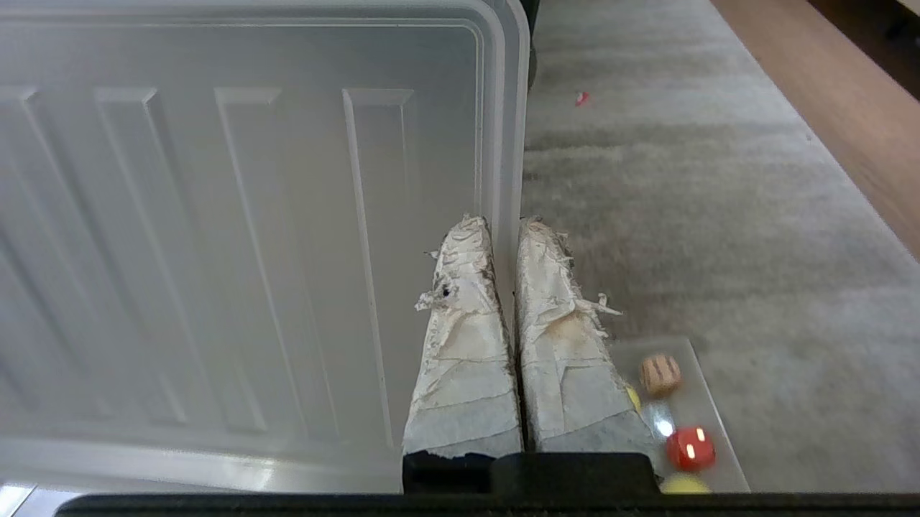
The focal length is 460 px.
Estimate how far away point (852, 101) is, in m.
1.17
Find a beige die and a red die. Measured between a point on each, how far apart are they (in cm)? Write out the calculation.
Beige die: pixel (660, 374), depth: about 69.0 cm
Red die: pixel (690, 449), depth: about 62.7 cm
Offset across the image: about 8.8 cm
Depth offset = 69.0 - 62.7 = 6.3 cm
Total distance = sqrt(offset across the image^2 + depth offset^2) = sqrt(8.8^2 + 6.3^2) = 10.8 cm
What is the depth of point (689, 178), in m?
1.02
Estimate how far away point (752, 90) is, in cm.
121.3
